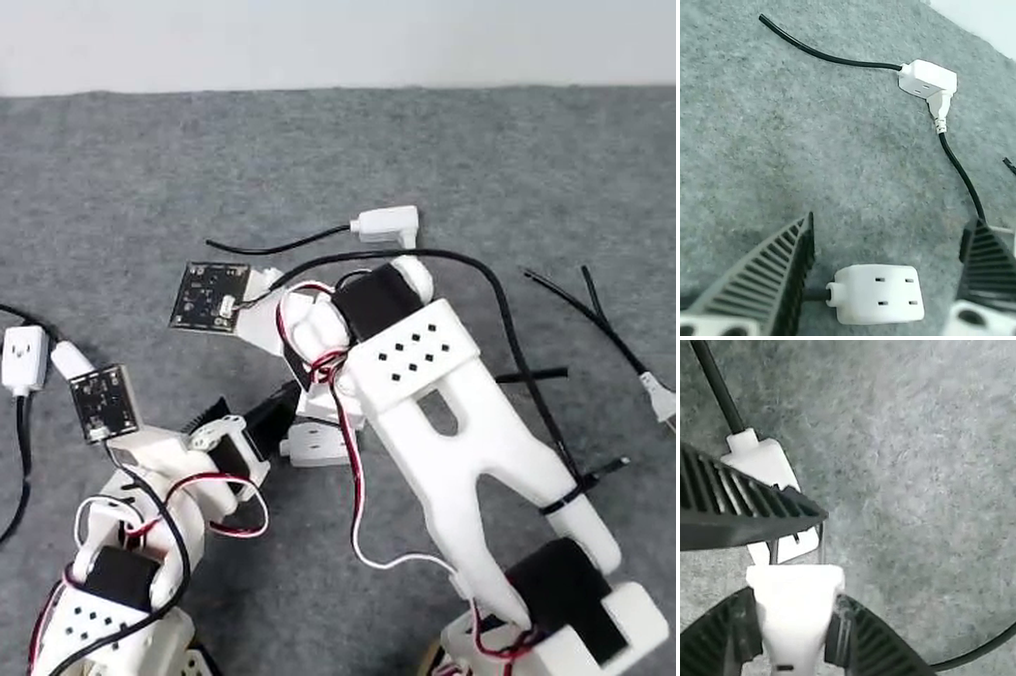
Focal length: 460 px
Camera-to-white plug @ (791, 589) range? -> about 11.6 cm
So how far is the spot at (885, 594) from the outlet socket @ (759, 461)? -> about 9.6 cm
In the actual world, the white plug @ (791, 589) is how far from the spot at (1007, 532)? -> about 15.6 cm
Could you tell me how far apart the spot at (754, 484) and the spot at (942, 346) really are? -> about 13.6 cm
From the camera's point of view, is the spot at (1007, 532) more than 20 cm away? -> yes
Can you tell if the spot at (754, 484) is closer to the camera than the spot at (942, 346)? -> yes
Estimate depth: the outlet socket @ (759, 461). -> about 19.0 cm
